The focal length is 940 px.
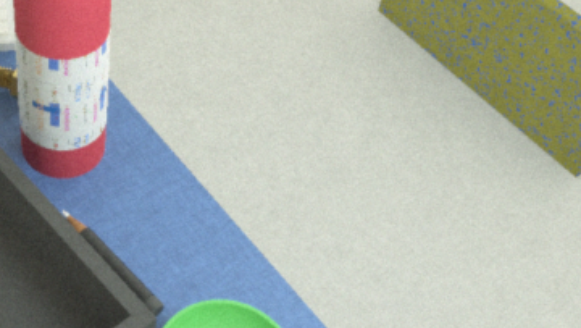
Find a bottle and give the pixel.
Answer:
(62, 33)

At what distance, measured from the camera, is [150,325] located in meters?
0.670

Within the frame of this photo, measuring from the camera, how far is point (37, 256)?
2.483 feet

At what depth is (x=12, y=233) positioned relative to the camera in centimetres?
77.2

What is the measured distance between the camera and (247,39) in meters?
2.285

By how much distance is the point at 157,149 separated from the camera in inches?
33.82
